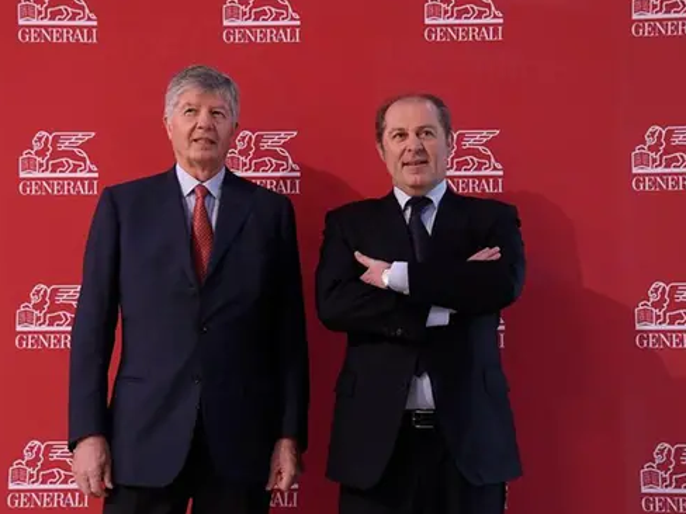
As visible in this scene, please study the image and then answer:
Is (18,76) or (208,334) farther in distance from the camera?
(18,76)

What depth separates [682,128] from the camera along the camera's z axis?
2812 millimetres

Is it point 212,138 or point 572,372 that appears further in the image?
point 572,372

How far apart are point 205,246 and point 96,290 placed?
1.04 ft

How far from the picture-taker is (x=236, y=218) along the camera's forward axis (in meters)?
2.25

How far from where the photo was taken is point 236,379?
214 cm

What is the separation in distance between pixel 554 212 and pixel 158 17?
5.22 ft

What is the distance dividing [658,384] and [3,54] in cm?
263

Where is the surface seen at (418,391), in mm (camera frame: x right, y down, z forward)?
(201, 359, 2126)

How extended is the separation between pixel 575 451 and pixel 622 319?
490 mm

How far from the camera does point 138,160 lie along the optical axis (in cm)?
290

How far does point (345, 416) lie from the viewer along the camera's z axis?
2.17 meters

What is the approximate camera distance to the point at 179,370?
212cm

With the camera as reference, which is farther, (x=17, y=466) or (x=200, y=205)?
(x=17, y=466)

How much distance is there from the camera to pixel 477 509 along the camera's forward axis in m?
2.08

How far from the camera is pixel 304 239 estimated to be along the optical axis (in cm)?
287

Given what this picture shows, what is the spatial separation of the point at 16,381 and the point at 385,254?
1.50 metres

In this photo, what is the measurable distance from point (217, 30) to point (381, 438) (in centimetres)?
164

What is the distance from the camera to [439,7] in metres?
2.89

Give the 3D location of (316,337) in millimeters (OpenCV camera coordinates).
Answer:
(-92, 286, 2825)

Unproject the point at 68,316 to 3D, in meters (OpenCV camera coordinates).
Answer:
(-0.98, 0.21, 2.87)
